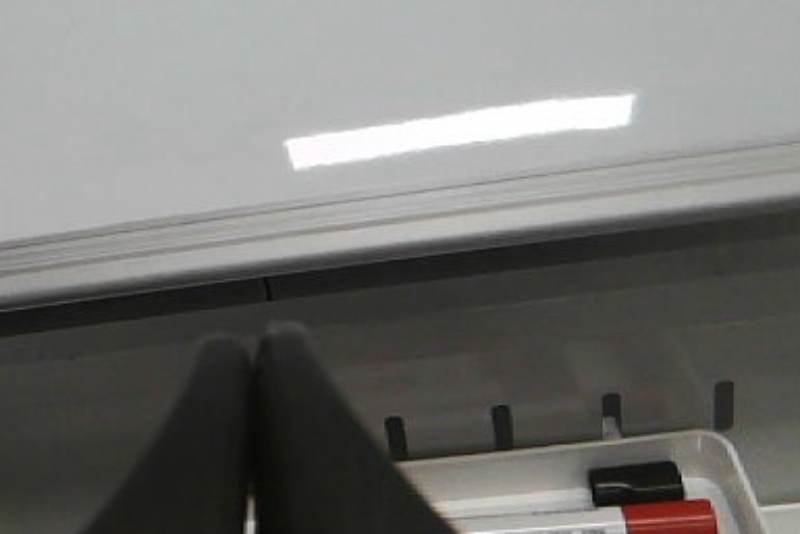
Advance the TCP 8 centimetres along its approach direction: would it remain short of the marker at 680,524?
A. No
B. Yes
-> B. Yes
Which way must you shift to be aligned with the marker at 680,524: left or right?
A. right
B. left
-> A. right
